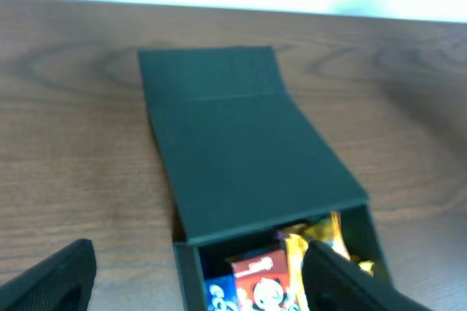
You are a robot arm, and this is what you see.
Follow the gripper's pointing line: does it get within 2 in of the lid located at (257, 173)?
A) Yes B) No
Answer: B)
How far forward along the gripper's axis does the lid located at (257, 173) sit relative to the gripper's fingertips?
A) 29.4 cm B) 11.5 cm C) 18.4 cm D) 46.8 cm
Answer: C)
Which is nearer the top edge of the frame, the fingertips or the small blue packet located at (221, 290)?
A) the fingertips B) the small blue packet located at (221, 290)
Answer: A)
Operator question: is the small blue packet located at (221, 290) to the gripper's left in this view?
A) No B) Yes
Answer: A)
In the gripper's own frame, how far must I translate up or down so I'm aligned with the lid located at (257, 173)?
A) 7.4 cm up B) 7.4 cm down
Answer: B)
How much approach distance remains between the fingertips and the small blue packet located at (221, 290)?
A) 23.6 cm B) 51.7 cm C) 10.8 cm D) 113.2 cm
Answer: C)
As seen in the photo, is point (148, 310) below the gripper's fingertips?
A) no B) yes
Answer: B)
